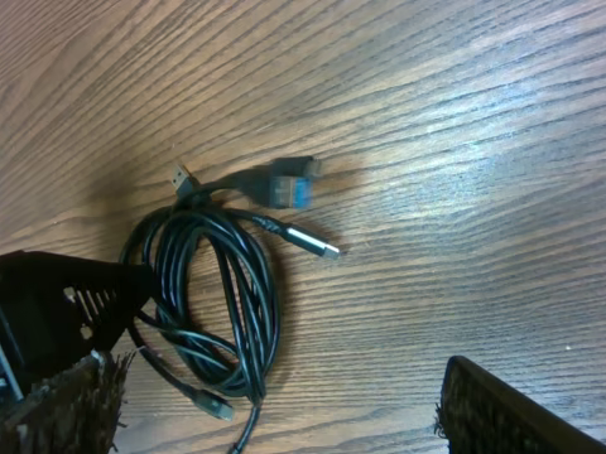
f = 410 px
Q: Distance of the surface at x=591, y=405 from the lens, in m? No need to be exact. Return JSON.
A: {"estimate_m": 0.18}
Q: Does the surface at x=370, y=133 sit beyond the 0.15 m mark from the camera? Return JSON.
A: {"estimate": true}
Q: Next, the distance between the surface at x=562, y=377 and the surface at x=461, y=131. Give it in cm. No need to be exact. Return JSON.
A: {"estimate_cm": 12}
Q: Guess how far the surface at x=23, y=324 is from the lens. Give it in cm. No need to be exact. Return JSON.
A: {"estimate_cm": 16}
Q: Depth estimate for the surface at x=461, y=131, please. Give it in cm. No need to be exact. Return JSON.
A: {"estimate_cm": 19}
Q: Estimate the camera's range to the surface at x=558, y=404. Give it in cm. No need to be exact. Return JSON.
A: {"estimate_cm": 18}
